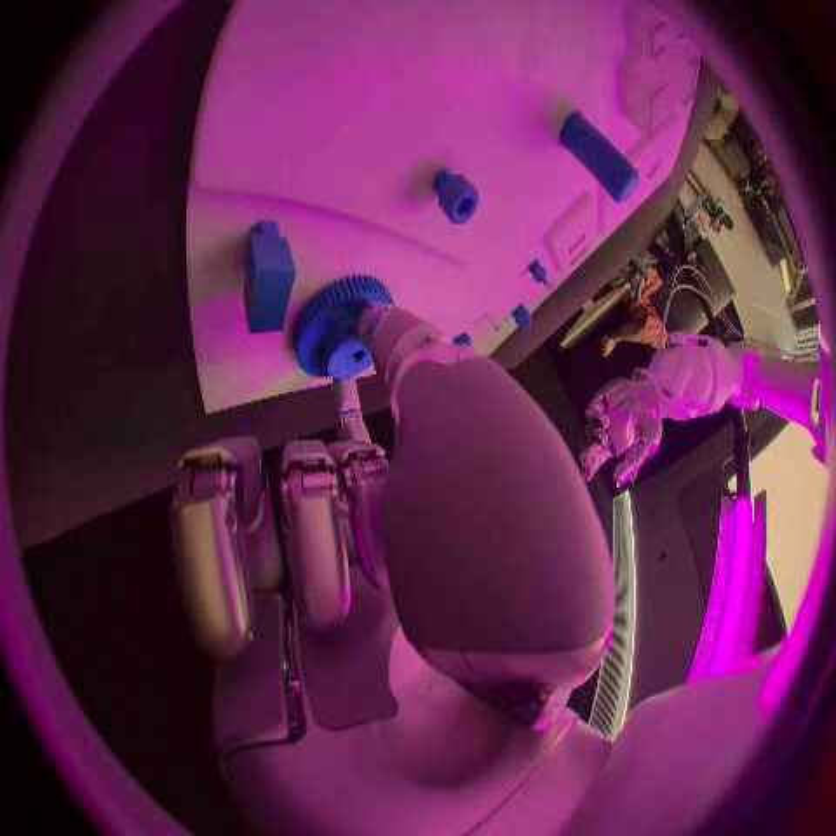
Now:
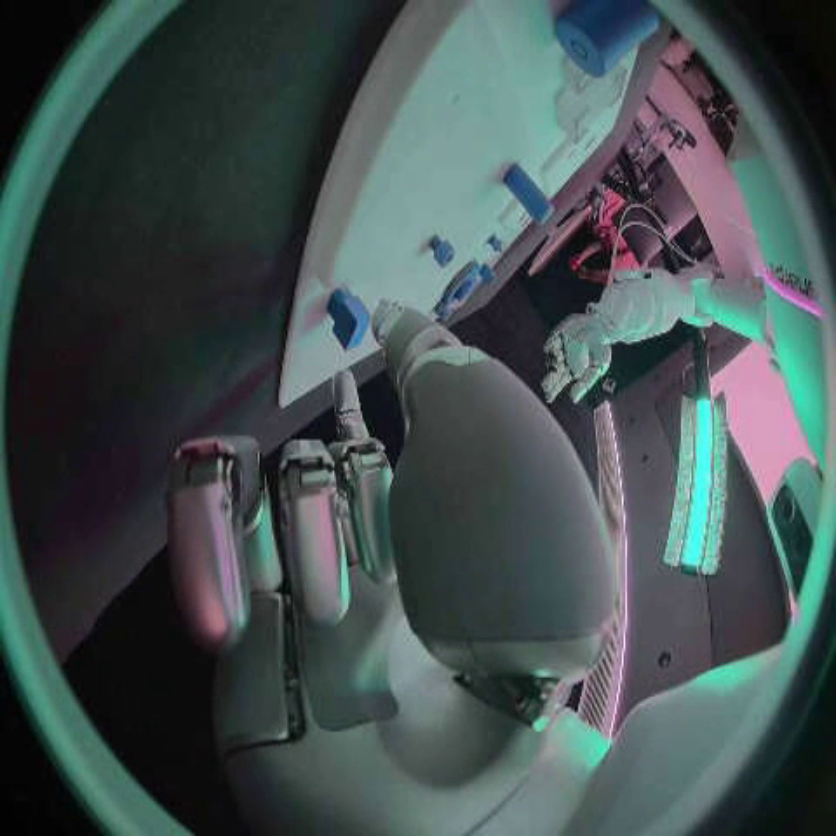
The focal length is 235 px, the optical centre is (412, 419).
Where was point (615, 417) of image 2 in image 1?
[633, 509]
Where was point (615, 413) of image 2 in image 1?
[634, 506]
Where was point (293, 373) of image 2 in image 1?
[212, 371]
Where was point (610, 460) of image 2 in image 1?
[625, 555]
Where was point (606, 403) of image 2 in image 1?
[627, 493]
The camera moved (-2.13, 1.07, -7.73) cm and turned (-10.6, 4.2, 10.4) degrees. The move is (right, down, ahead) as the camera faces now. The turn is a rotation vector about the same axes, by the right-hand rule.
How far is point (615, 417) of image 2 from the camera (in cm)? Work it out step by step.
In image 1: (633, 509)
Lens distortion: too large to triangulate
Depth ≈ 189.7 cm
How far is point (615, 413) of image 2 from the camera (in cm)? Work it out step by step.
In image 1: (634, 506)
Lens distortion: too large to triangulate
Depth ≈ 193.1 cm
